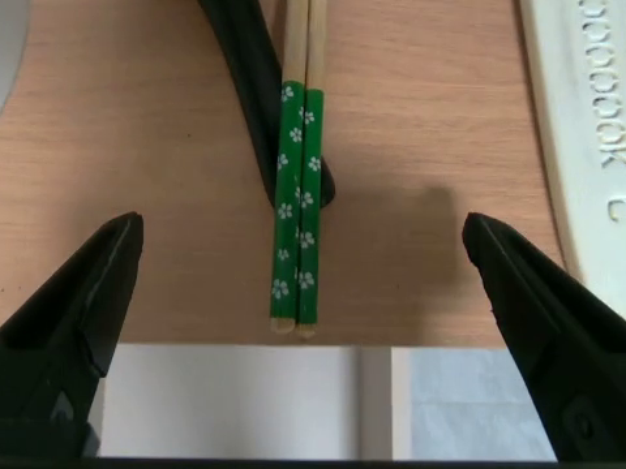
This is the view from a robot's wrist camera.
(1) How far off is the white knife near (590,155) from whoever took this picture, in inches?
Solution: about 7.8in
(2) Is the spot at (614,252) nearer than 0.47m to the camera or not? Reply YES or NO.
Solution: YES
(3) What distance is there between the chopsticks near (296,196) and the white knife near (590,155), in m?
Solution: about 0.133m
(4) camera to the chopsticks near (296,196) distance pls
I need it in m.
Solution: about 0.161m
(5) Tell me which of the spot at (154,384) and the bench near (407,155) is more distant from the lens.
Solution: the spot at (154,384)
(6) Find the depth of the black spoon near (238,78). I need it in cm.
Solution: about 17.1cm
